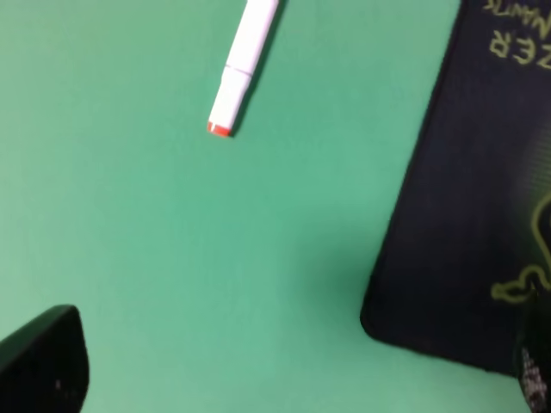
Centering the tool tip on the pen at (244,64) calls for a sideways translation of 0.02 metres to the left.
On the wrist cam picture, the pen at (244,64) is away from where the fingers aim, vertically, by 0.04 metres up.
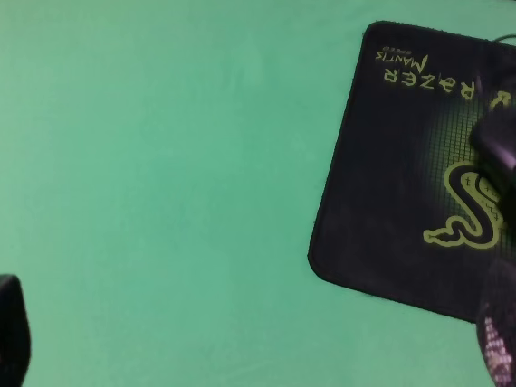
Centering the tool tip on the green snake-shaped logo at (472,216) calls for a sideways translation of 0.16 metres to the right.
